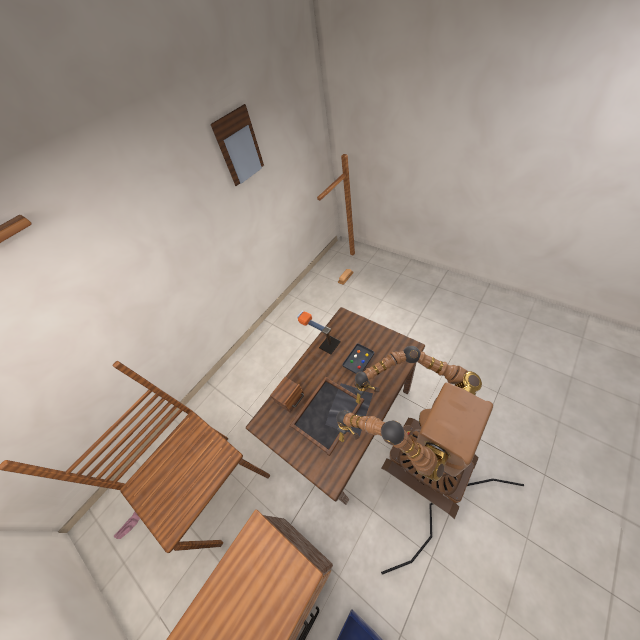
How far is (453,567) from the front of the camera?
1.886m

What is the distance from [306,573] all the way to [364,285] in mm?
2663

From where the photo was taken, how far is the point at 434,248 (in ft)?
10.725

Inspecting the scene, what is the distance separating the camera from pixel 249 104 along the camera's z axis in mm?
2177

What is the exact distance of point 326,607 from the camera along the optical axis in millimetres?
1868

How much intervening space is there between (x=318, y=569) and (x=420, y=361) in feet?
3.916

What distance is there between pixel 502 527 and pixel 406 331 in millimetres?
1677

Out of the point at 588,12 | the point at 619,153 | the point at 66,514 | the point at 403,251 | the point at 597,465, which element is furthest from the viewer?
the point at 403,251

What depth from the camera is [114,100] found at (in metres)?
1.549

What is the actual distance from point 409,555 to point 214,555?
1.392 m

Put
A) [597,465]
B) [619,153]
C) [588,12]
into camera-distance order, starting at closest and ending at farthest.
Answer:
1. [588,12]
2. [619,153]
3. [597,465]

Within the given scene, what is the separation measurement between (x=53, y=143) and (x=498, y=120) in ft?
9.096

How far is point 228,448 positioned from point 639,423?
119.44 inches

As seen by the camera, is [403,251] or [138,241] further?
[403,251]

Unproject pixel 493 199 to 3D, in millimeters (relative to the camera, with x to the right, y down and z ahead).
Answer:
(1515, -1052, 2530)

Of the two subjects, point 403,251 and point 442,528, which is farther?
point 403,251

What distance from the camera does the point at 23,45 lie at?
124.0cm

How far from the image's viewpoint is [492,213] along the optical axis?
2621 mm

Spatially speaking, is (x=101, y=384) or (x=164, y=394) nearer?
(x=164, y=394)

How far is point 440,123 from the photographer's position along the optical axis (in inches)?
92.54

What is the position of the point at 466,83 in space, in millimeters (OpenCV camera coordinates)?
(1049, -1694, 2076)

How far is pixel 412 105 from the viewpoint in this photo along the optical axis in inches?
93.51

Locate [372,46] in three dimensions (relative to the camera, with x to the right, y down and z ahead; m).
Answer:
(0.407, -2.119, 2.245)
